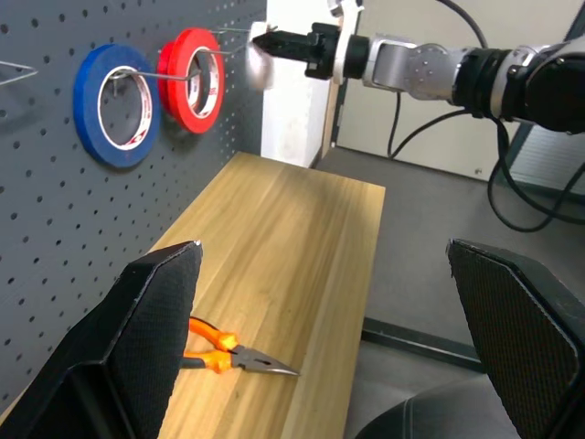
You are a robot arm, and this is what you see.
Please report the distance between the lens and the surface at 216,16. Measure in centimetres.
45.2 cm
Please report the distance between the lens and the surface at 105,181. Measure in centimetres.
34.2 cm
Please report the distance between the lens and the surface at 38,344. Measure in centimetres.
31.4 cm
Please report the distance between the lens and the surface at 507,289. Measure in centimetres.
7.5 cm
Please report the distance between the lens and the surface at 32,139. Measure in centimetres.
25.3 cm
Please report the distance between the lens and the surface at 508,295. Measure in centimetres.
7.5 cm
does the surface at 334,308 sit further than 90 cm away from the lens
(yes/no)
no
